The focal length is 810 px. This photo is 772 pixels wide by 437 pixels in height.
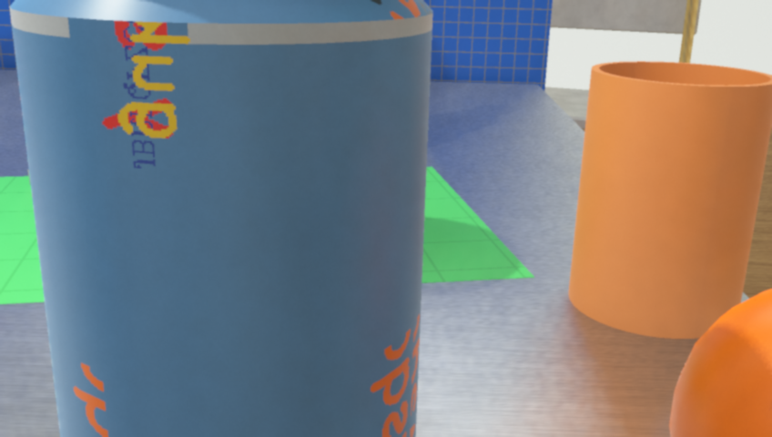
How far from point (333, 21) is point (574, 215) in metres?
0.360

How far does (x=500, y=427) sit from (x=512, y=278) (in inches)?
4.99

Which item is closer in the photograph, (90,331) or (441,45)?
(90,331)

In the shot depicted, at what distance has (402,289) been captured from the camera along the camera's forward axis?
0.527ft

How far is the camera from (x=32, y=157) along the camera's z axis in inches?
5.84

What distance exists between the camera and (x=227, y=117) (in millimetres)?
129

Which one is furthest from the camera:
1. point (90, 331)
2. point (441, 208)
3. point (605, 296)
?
point (441, 208)

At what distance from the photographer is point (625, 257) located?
1.040ft

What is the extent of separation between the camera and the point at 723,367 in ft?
0.589

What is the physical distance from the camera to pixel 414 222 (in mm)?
161

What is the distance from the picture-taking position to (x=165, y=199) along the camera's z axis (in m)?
0.133

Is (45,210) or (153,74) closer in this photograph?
(153,74)

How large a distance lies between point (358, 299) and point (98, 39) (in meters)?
0.063

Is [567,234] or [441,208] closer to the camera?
[567,234]

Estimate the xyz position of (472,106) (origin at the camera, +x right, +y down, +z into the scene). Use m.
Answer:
(0.085, -0.110, 0.797)

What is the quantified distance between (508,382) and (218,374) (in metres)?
0.161

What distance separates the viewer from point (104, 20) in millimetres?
126

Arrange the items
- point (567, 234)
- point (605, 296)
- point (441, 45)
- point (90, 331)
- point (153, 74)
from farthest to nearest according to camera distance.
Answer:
point (441, 45) → point (567, 234) → point (605, 296) → point (90, 331) → point (153, 74)

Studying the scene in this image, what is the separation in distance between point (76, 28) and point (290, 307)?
58 millimetres

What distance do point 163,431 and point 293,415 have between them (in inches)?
0.93

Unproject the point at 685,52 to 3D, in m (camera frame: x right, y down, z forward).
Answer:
(0.759, -0.421, 2.051)

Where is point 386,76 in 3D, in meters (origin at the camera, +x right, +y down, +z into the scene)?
(0.000, -0.025, 0.141)

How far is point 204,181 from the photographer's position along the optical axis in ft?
0.432
